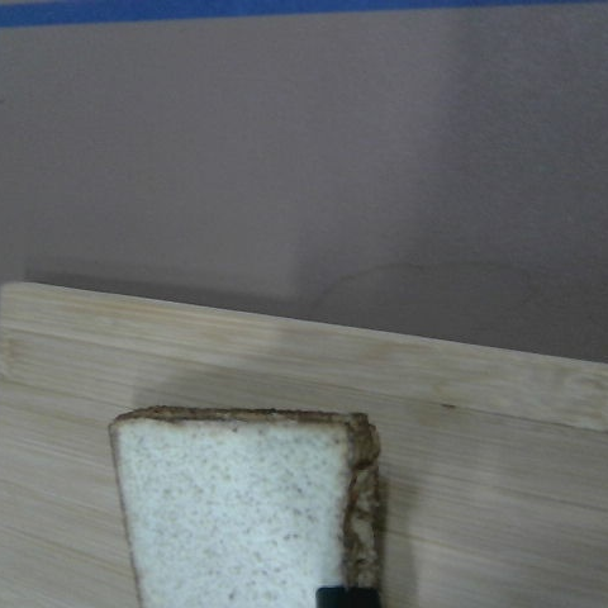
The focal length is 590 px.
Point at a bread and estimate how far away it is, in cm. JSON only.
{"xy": [251, 503], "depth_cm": 15.1}
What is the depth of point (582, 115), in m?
0.186
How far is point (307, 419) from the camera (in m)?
0.146
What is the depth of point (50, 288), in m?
0.246
